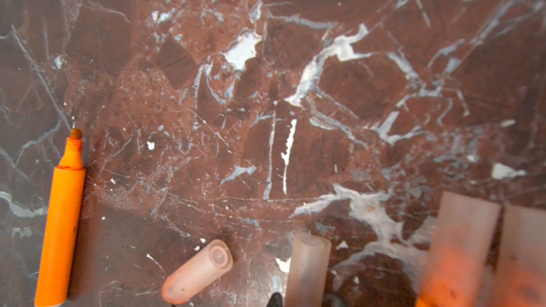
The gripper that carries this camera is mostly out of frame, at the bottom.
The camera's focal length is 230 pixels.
**Question:** What's the offset between my fingertips and the pinkish pen cap at (210, 263), per axis of my own frame?
**Answer:** left by 4.1 centimeters, then up by 0.6 centimeters, then forward by 1.5 centimeters

**Question:** How far are the pincers' tips from the orange pen at (67, 187)?
**Answer:** 17.4 centimeters

